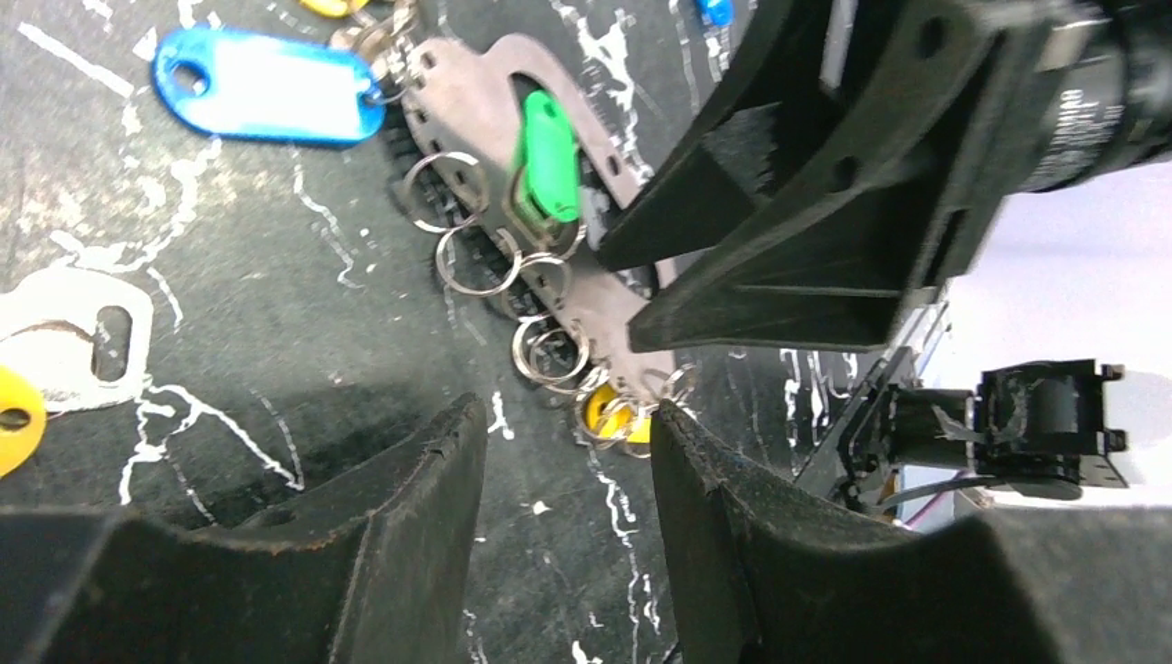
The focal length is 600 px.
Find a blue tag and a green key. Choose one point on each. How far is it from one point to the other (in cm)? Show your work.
Blue tag: at (254, 86), depth ≈ 13.3 cm
Green key: at (547, 194), depth ≈ 18.6 cm
Offset in the image plane ≈ 6.5 cm
Depth offset = 18.6 - 13.3 = 5.3 cm
Total distance = √(offset in the image plane² + depth offset²) = √(6.5² + 5.3²) = 8.4 cm
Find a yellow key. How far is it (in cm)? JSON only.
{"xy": [604, 394], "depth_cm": 21.8}
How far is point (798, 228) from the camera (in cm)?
15.6
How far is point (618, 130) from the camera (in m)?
0.24
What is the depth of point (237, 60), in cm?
13.0
